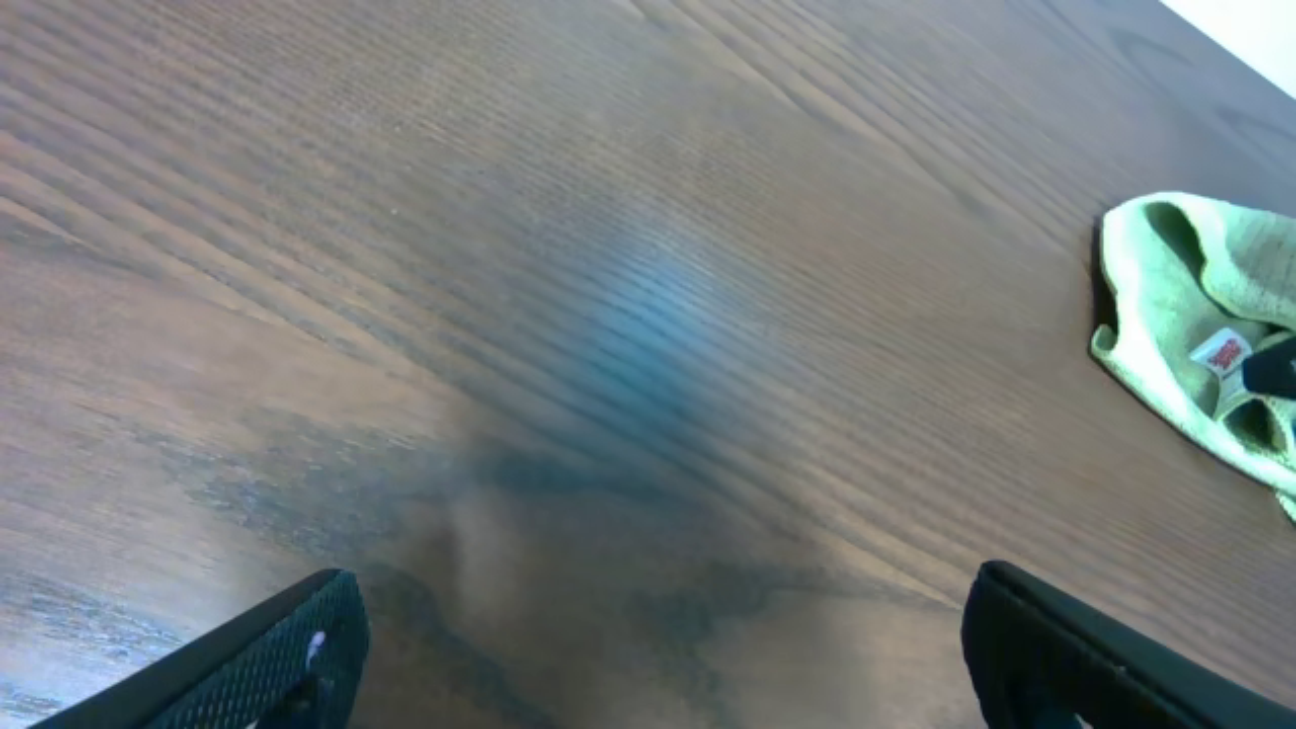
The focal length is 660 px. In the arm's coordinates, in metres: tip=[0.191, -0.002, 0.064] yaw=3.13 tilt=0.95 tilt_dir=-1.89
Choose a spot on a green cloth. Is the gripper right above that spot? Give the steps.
Green cloth: at (1199, 254)
Going straight down, the gripper lands at: (519, 625)
Error right in the image ≈ 0.340 m
Error up in the image ≈ 0.190 m
Image right, in the arm's axes = (cos(yaw), sin(yaw)) = (cos(3.13), sin(3.13)) = (-1.000, 0.012)
Image up, in the arm's axes = (-sin(yaw), cos(yaw)) = (-0.012, -1.000)
Move = error right × image right + error up × image up = 0.340 × (-1.000, 0.012) + 0.190 × (-0.012, -1.000) = (-0.342, -0.186) m
Target = tip + move = (0.191, -0.002) + (-0.342, -0.186) = (-0.151, -0.188) m
Distance to move = √((-0.342)² + (-0.186)²) = 0.389 m
Lined up (within 0.02 m)? 0.389 ≥ 0.02, so no
